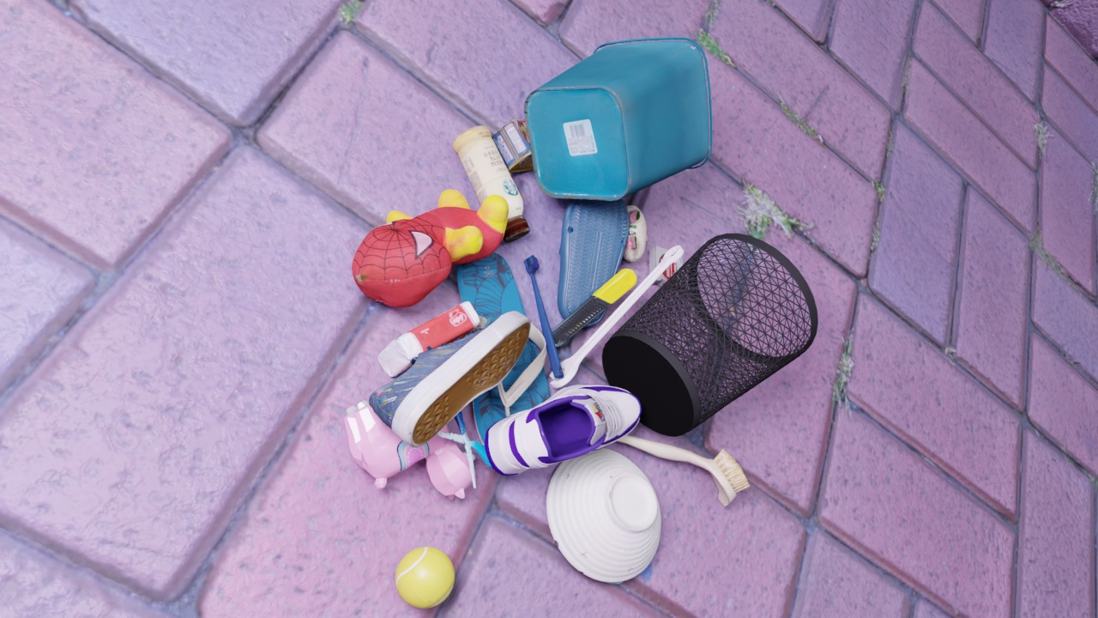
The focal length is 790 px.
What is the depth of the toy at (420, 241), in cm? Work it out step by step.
Opposite edges: (358, 288), (500, 196)
Physical size ≈ 21.1 cm
Apparent size = √((500 - 358)² + (288 - 196)²) = 169 px
Distance from the camera = focal length · physical size / apparent size = 790 · 21.1 / 169 = 98.6 cm
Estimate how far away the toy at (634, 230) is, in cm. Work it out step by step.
Opposite edges: (636, 206), (632, 262)
Physical size ≈ 8.7 cm
Apparent size = √((636 - 632)² + (262 - 206)²) = 56 px
Distance from the camera = focal length · physical size / apparent size = 790 · 8.7 / 56 = 122.7 cm
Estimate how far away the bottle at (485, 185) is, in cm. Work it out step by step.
Opposite edges: (466, 130), (518, 238)
Physical size ≈ 16.9 cm
Apparent size = √((518 - 466)² + (238 - 130)²) = 120 px
Distance from the camera = focal length · physical size / apparent size = 790 · 16.9 / 120 = 111.3 cm
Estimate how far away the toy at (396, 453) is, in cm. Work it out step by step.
Opposite edges: (344, 425), (475, 486)
Physical size ≈ 16.8 cm
Apparent size = √((475 - 344)² + (486 - 425)²) = 145 px
Distance from the camera = focal length · physical size / apparent size = 790 · 16.8 / 145 = 91.5 cm
